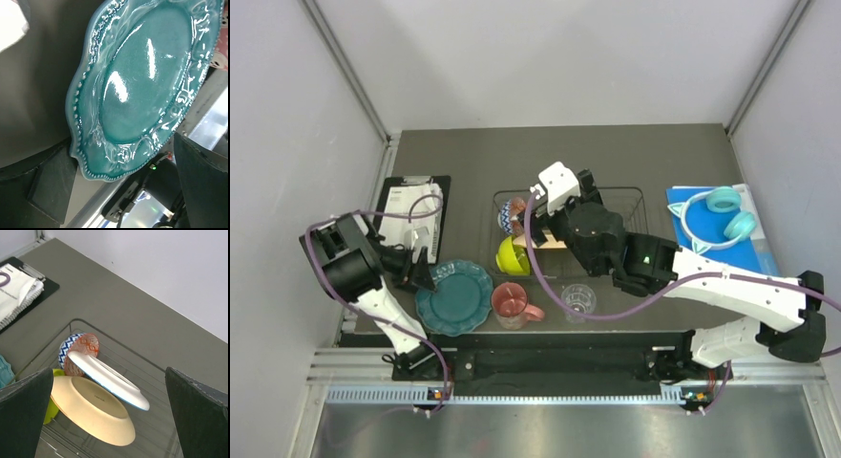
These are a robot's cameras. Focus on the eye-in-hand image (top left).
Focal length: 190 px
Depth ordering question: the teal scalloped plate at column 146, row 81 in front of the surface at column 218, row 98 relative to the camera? yes
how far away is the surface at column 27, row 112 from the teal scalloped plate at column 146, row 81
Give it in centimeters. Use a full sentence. In the real scene, the teal scalloped plate at column 146, row 81 and the surface at column 27, row 112 are separated by 10.6 centimeters, point to point.
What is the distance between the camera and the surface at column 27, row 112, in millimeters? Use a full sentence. The surface at column 27, row 112 has a depth from the camera of 112 millimeters.
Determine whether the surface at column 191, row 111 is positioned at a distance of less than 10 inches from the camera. no
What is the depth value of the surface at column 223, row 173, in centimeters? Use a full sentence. The distance from the camera to the surface at column 223, row 173 is 6.9 centimeters.
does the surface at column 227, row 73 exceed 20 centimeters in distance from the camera yes
